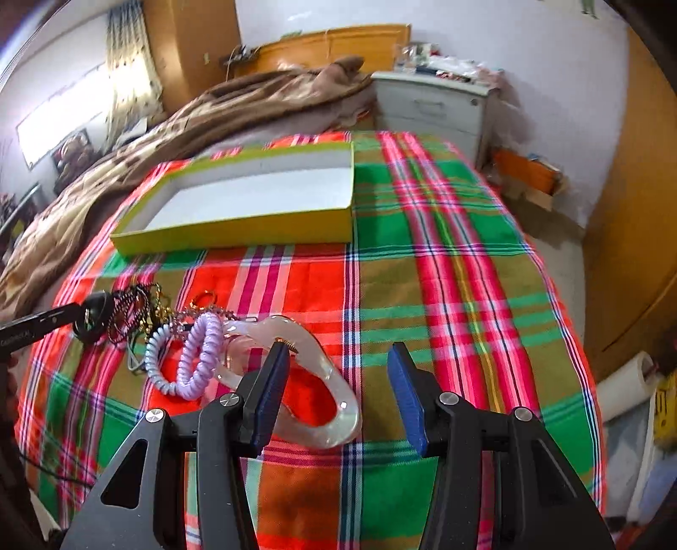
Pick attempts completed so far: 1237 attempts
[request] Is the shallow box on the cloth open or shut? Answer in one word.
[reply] Open
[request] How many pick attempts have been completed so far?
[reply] 1237 pick attempts have been completed so far.
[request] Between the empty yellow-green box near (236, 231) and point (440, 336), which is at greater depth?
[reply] The empty yellow-green box near (236, 231)
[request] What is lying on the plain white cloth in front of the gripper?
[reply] The cloth isn't plain white; it has a multicoloured plaid pattern, and hair accessories and a box are lying on it.
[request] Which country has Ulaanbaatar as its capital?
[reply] Mongolia
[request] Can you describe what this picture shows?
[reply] Gripper jaws reach over a bright plaid cloth holding a shallow box, a clear hair clip, coiled hair ties and some chain-like accessories, with a bedroom in the background.
